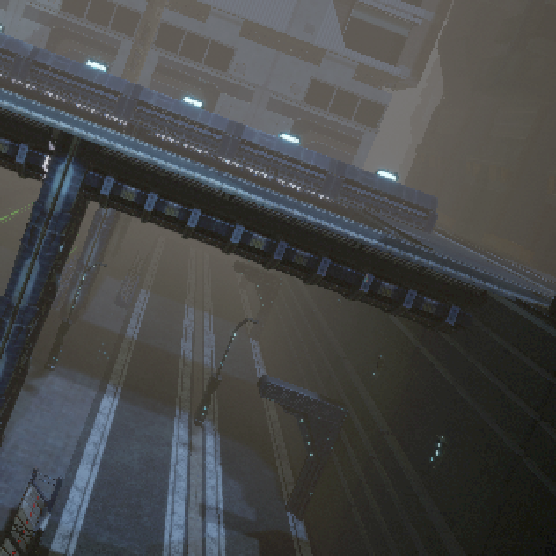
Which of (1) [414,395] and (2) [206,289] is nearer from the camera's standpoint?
(1) [414,395]

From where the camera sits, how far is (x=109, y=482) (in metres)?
21.8

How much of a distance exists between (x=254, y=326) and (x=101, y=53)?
30.4m

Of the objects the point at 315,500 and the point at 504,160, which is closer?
the point at 315,500

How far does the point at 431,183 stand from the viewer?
5980 centimetres

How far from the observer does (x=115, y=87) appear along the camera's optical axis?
92.2ft

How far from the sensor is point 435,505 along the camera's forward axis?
18110mm

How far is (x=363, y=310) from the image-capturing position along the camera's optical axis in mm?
26216

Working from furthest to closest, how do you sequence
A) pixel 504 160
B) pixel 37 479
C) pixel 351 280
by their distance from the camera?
1. pixel 504 160
2. pixel 37 479
3. pixel 351 280

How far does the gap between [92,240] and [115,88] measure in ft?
28.1

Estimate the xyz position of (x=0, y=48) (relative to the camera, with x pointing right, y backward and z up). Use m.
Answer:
(-14.80, -26.57, 12.18)

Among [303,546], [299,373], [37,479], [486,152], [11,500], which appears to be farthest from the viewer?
[486,152]

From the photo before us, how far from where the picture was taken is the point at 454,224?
53.5m

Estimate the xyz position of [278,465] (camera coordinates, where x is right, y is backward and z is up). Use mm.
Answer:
(-268, -28474, -8252)

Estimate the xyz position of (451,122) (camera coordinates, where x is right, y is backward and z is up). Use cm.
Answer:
(1759, -5980, 1655)

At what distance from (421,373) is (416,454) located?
2389 mm

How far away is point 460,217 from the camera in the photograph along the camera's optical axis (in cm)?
5095

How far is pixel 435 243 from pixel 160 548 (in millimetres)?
16252

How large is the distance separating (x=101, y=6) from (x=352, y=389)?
43.9 metres

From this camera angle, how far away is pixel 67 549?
18.3 m

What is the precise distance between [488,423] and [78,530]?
12.8 m

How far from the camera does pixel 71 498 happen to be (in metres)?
20.2

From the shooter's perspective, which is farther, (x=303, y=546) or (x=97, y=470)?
(x=303, y=546)
